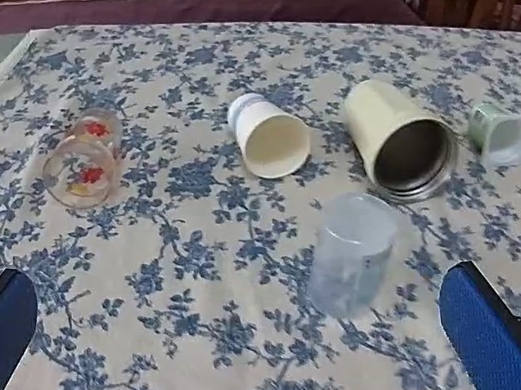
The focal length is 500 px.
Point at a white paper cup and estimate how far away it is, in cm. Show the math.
Pixel: (271, 138)
Edge pixels: (247, 168), (281, 109)
Size in the image = √((281 - 247)² + (168 - 109)²) = 68 px
Actual size ≈ 6.8 cm
Distance from the camera = focal length · actual size / size in the image = 500 · 6.8 / 68 = 50.0 cm
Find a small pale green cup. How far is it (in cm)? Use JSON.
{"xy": [496, 134], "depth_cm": 51.6}
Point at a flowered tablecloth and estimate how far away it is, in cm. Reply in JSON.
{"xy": [241, 359], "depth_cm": 33.1}
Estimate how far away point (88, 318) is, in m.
0.356
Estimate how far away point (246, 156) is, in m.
0.495
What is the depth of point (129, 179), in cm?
50.9
